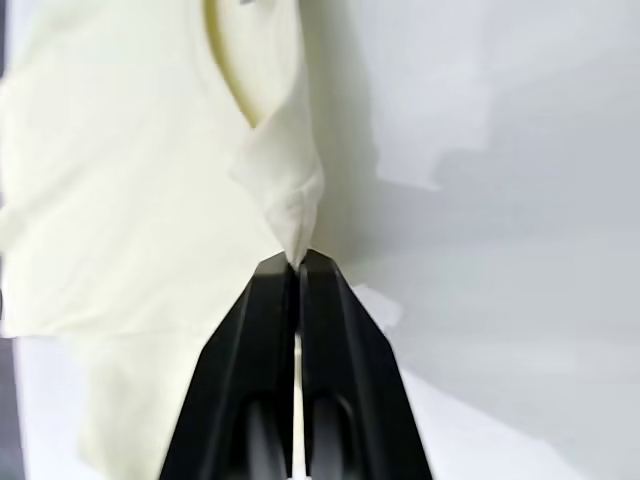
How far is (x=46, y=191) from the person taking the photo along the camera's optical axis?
256 millimetres

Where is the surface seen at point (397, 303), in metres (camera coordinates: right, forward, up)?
(0.025, 0.096, -0.016)

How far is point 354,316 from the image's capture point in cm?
6.5

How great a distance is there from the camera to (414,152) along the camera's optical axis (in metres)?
0.090

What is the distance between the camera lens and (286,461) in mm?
62

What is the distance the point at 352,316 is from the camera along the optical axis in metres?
0.065

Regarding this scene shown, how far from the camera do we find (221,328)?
0.065 meters

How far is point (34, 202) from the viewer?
0.883 ft

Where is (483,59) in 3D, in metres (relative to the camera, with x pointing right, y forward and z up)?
(0.043, 0.080, 0.051)

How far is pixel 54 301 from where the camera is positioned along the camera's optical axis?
10.14 inches

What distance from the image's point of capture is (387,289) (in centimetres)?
9.7
